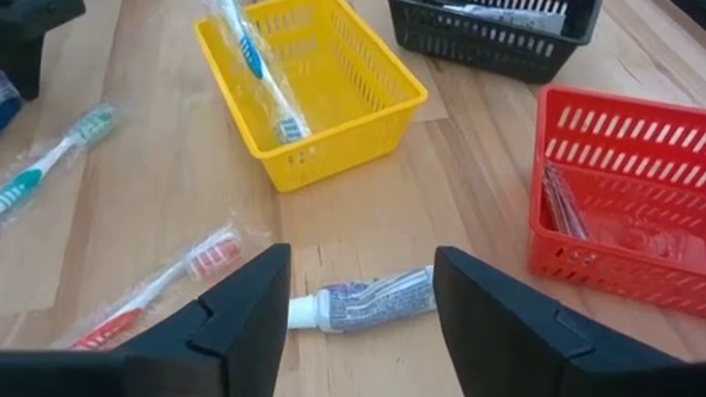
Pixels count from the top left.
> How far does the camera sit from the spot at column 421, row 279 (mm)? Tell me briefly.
The camera is separated from the spot at column 421, row 279 by 242 mm.
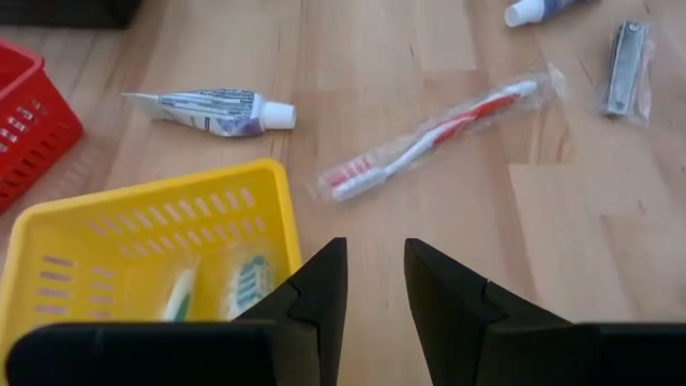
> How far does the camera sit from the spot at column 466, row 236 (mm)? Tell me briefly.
The camera is separated from the spot at column 466, row 236 by 194 mm.
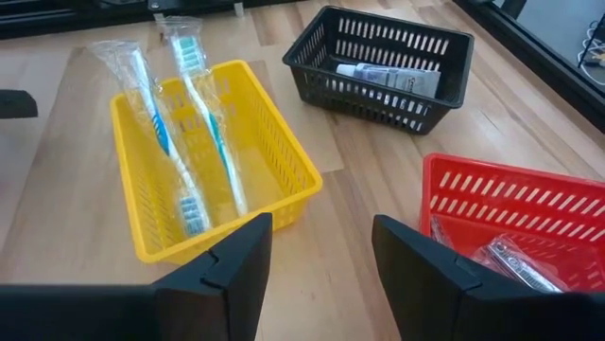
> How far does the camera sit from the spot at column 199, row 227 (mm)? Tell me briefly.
The camera is separated from the spot at column 199, row 227 by 218 mm.
